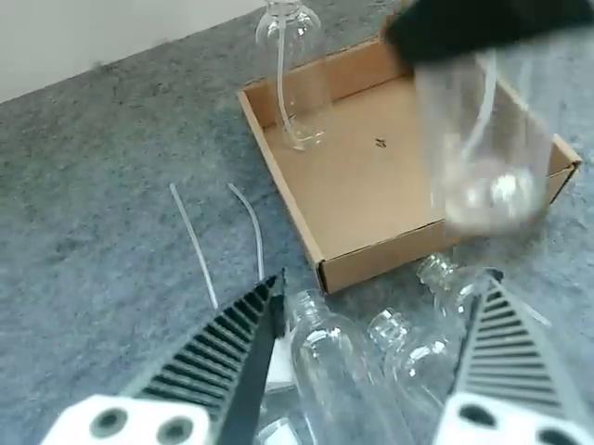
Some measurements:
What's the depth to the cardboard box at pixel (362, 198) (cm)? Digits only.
27.4
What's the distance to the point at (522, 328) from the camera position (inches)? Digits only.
3.6
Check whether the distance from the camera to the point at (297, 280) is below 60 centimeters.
yes
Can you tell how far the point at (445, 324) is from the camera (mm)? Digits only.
225
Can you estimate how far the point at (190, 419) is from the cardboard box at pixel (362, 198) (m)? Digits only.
0.215
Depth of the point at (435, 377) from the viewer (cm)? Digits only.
21.2
